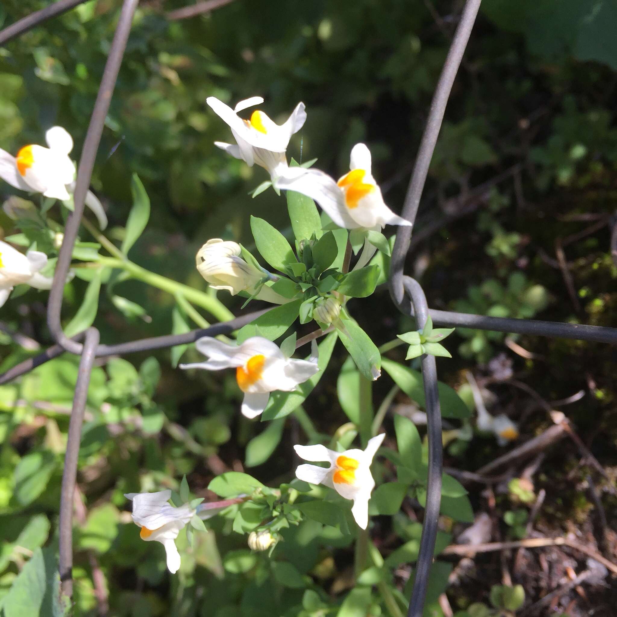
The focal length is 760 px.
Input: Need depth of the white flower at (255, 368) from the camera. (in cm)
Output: around 12.6 cm
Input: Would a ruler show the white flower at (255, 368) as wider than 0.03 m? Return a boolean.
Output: false
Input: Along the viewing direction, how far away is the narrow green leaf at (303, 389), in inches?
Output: around 5.7 in
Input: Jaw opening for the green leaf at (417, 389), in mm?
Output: around 6 mm
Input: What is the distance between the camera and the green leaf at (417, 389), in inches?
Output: around 6.2 in
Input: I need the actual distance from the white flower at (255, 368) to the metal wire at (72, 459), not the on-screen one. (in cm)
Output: around 4.3 cm
